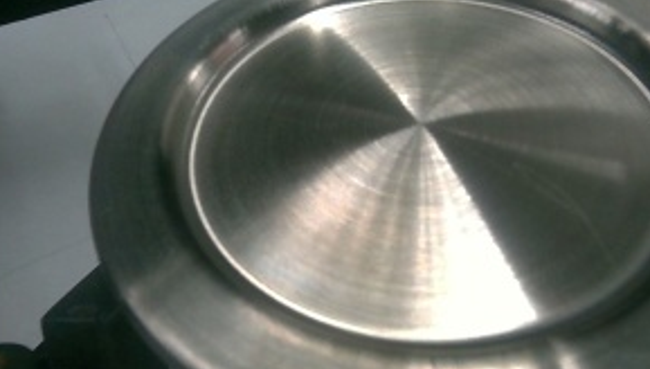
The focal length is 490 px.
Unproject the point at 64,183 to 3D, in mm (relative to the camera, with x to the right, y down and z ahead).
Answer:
(-144, 0, 278)

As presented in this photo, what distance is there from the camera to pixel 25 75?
35.7 cm

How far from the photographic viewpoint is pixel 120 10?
41.2 centimetres

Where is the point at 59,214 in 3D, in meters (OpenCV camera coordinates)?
(-0.139, 0.016, 0.262)

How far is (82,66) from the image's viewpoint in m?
0.359

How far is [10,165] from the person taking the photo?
293 millimetres

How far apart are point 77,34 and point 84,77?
2.48 inches

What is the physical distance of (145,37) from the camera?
37.9cm

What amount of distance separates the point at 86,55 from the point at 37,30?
65 millimetres

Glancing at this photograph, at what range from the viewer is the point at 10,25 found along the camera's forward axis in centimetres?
40.6

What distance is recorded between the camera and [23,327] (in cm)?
21.7

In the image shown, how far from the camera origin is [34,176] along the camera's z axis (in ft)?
0.932

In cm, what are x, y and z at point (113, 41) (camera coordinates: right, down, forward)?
(-15.7, -10.6, 38.0)

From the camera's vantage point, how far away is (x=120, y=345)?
73 mm
